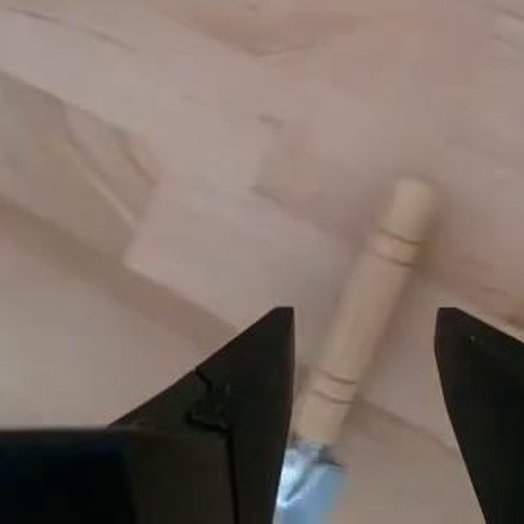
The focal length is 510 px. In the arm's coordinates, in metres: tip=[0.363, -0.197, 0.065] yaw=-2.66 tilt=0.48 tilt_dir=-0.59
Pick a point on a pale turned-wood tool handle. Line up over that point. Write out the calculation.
Pale turned-wood tool handle: at (375, 283)
Going straight down, the gripper lands at: (401, 315)
Error right in the picture ~ -0.007 m
Error up in the picture ~ 0.011 m
Picture right, in the arm's axes = (cos(yaw), sin(yaw)) = (cos(-2.66), sin(-2.66)) = (-0.886, -0.463)
Picture up, in the arm's axes = (-sin(yaw), cos(yaw)) = (0.463, -0.886)
Move = error right * picture right + error up * picture up = -0.007 * (-0.886, -0.463) + 0.011 * (0.463, -0.886) = (0.011, -0.007) m
New position = tip + move = (0.363, -0.197) + (0.011, -0.007) = (0.374, -0.204) m
Distance to move = sqrt(0.011**2 + (-0.007)**2) = 0.013 m
Lined up before the move (within 0.02 m)? 0.013 < 0.02, so yes
